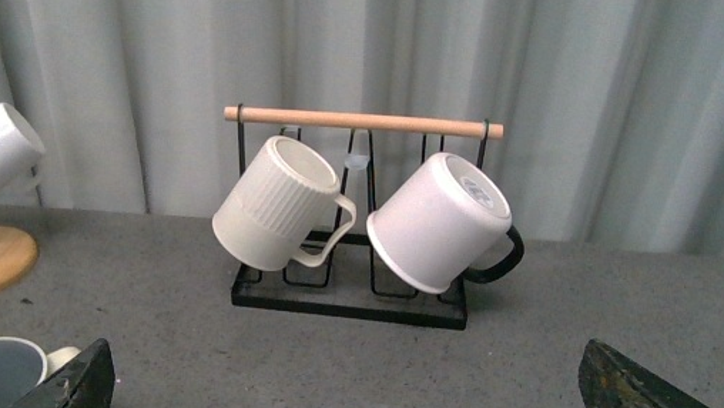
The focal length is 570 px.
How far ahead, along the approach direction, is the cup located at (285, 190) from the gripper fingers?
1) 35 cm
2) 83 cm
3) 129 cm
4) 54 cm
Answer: 1
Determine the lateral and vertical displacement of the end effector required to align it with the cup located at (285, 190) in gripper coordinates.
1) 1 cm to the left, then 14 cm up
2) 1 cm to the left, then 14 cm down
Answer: 2
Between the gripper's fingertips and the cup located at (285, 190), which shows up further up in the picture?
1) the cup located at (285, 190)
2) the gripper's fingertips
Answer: 1
